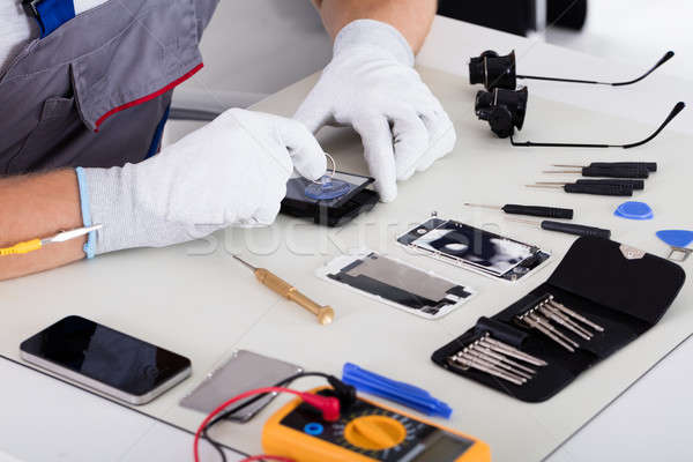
| the screwdriver set @ [567, 320] depth estimate | 848 mm |
| the blue plastic pry tool @ [394, 390] → the white glove @ [200, 183] length | 242 mm |
| the white glove @ [200, 183] distance to camera | 932 mm |
| the blue plastic pry tool @ [394, 390] z-depth | 785 mm |
| direct distance the screwdriver set @ [567, 320]–the black smartphone @ [105, 359] | 307 mm |
| the surface at [111, 363] camera range | 820 mm |
| distance from camera to the black smartphone @ [105, 359] | 823 mm |
| camera-to-surface at [634, 277] distance | 871 mm |
